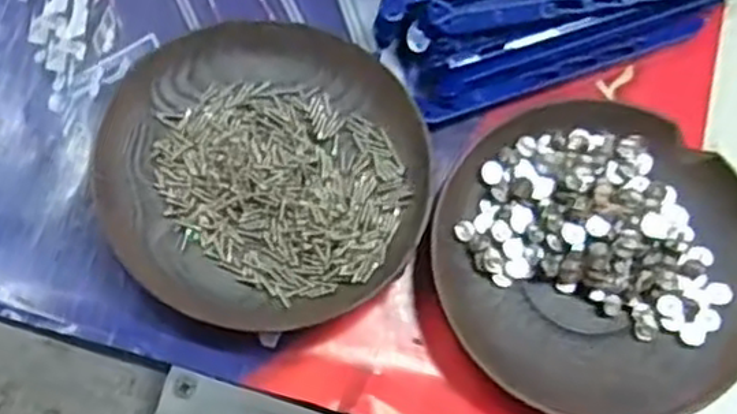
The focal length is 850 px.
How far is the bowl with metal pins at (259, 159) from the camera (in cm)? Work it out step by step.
Edge pixels: (88, 178), (431, 178)
True size ≈ 12.4 cm
Size in pixels = 431 - 88 = 343 px
Distance = focal length * true size / size in pixels = 850 * 12.4 / 343 = 30.7 cm
